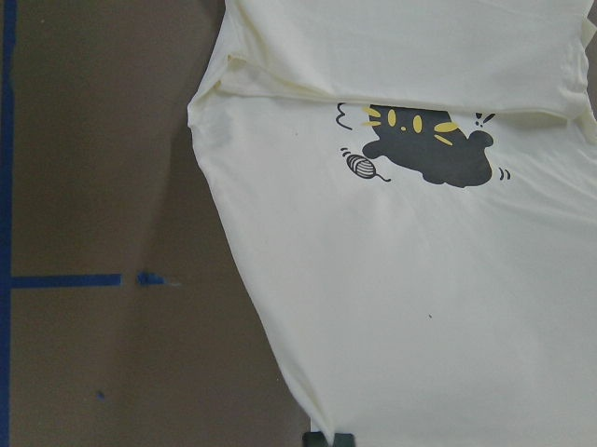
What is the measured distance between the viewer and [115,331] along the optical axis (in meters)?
0.37

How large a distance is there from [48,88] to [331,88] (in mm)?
250

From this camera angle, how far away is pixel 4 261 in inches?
14.08

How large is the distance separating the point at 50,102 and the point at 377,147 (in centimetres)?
29.2

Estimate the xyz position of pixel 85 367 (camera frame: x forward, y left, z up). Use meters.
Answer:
(0.364, 0.179, -0.119)

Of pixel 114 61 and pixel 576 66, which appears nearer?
pixel 114 61

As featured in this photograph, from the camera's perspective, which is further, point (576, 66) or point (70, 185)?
point (576, 66)

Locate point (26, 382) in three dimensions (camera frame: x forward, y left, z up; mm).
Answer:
(353, 223, -128)

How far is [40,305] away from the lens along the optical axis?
36.0 centimetres

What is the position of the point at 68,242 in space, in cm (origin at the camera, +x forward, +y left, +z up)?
(37.1, 19.7, -1.4)

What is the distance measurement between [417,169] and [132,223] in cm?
26.5

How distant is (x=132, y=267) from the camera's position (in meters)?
0.38

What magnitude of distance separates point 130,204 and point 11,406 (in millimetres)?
190

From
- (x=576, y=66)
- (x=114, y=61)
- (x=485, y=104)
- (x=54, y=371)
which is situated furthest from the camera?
(x=576, y=66)

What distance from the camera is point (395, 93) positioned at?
417 mm

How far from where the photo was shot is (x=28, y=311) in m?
0.36

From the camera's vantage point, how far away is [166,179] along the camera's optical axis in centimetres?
39.1

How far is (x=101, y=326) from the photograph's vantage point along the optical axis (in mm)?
370

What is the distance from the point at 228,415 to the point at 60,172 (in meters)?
0.26

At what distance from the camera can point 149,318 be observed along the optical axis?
37.9 cm

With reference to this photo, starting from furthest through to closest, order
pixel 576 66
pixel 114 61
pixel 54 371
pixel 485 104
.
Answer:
1. pixel 576 66
2. pixel 485 104
3. pixel 114 61
4. pixel 54 371

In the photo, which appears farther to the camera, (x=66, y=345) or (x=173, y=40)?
(x=173, y=40)

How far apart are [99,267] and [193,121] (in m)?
0.15
